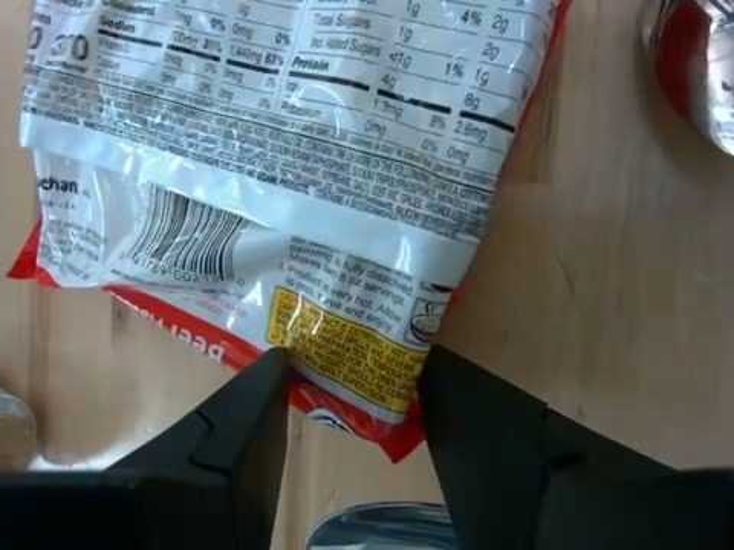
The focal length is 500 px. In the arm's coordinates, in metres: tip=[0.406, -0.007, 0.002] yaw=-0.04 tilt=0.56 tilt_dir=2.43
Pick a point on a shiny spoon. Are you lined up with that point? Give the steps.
Shiny spoon: at (719, 40)
Spot straight below the gripper: (356, 365)
Error right in the image ≈ 0.065 m
Error up in the image ≈ 0.060 m
Image right, in the arm's axes = (cos(yaw), sin(yaw)) = (cos(-0.04), sin(-0.04)) = (0.999, -0.040)
Image up, in the arm's axes = (-sin(yaw), cos(yaw)) = (0.040, 0.999)
Move = error right · image right + error up · image up = 0.065 · (0.999, -0.040) + 0.060 · (0.040, 0.999) = (0.067, 0.057) m
New position = tip + move = (0.406, -0.007) + (0.067, 0.057) = (0.473, 0.050) m
Length of the move = √(0.067² + 0.057²) = 0.088 m
Lined up (within 0.02 m)? 0.088 ≥ 0.02, so no
